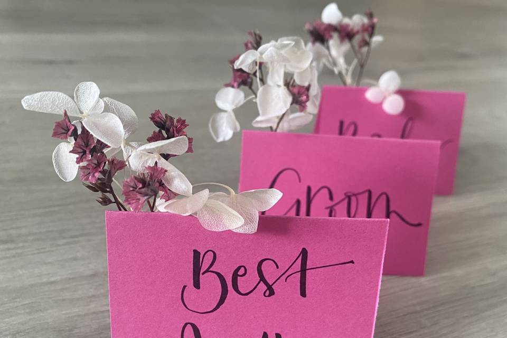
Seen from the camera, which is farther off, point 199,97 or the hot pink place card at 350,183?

point 199,97

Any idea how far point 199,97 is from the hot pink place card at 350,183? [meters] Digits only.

0.179

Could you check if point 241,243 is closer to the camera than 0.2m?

nope

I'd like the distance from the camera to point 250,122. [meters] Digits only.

0.485

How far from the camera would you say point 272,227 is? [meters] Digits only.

0.291

